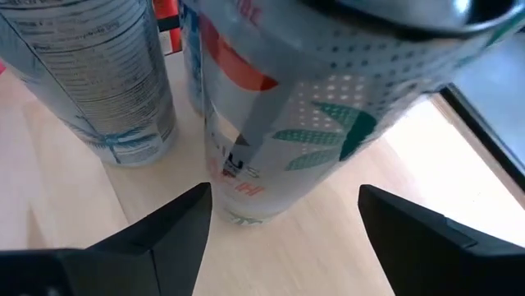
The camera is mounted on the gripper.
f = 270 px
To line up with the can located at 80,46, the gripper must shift left.
